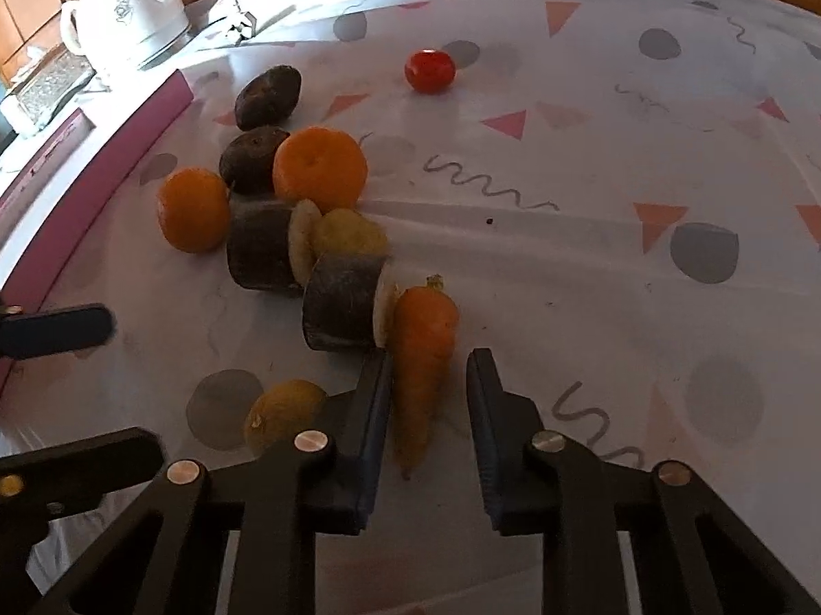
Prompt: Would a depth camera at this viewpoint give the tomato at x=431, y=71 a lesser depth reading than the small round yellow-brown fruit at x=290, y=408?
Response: No.

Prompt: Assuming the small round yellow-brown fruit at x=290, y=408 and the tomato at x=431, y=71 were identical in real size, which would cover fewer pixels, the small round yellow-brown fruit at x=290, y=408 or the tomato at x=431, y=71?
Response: The tomato.

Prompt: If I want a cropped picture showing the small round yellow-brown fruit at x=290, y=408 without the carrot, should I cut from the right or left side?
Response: Right.

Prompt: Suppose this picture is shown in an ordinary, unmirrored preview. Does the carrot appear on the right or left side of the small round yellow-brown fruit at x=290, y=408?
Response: Right.

